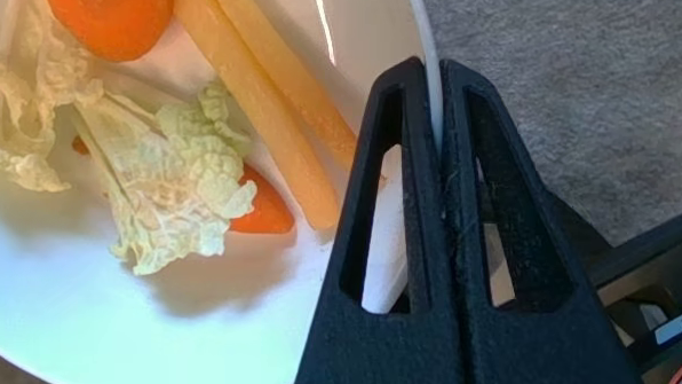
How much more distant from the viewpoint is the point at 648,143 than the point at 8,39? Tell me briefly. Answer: It's 600 millimeters deeper.
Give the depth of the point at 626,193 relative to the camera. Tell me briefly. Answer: Roughly 788 millimeters from the viewpoint.
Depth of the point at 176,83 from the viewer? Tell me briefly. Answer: Estimated at 162 millimeters.
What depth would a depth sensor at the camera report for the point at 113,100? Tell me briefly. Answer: It's roughly 160 millimeters from the lens.
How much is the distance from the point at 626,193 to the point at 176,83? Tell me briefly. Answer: Somewhere around 715 millimeters.
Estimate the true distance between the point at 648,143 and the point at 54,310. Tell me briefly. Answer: Approximately 716 millimeters.
